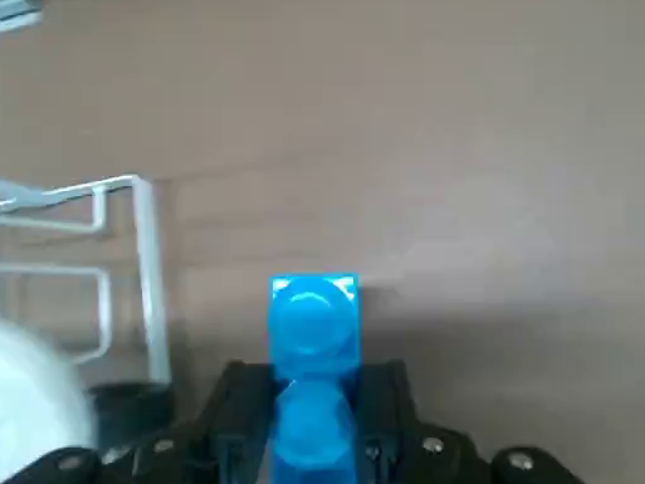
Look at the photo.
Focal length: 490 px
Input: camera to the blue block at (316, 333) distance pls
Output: 13.4 centimeters
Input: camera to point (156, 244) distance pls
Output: 27.0 centimeters
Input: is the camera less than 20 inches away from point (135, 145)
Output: yep
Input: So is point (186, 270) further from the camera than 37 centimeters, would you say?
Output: nope
